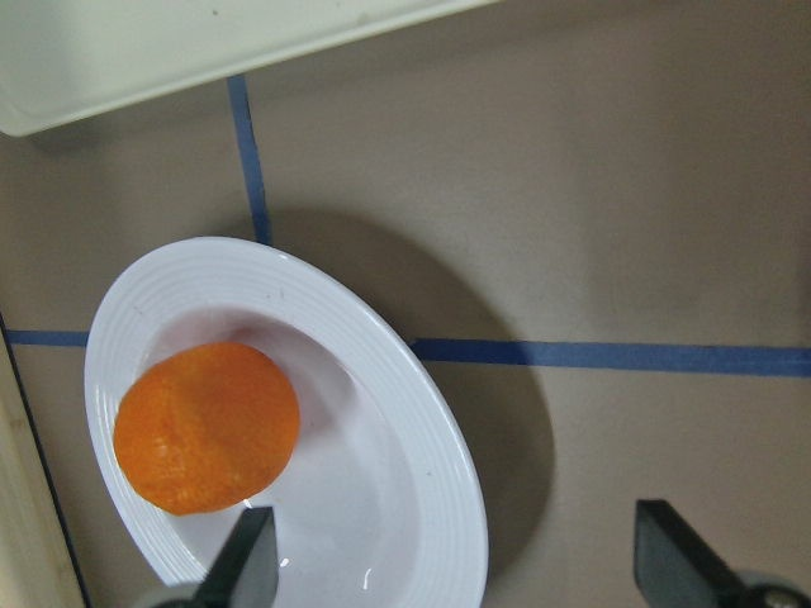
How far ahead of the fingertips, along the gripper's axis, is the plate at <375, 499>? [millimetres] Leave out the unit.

107

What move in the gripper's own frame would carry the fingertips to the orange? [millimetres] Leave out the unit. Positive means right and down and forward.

(-90, -3, +70)

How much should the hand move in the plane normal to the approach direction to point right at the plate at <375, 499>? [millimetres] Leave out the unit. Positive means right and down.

(-27, +45)

